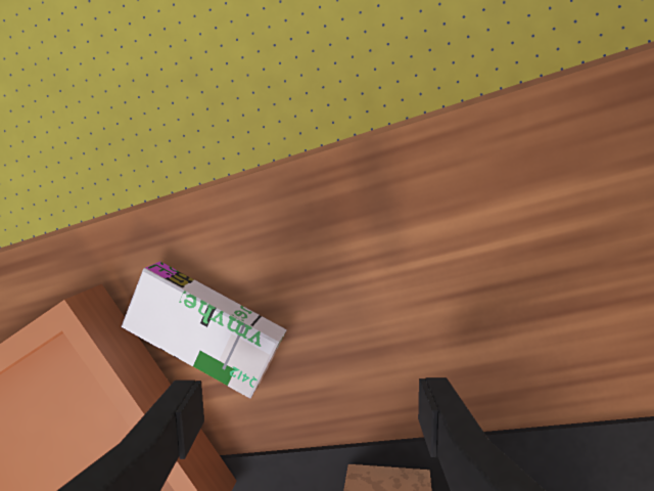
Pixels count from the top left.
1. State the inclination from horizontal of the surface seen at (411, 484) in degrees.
90
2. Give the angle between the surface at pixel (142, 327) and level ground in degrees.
0
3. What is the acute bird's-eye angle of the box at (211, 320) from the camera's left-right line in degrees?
26
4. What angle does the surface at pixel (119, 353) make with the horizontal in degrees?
90
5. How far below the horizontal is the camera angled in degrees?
75
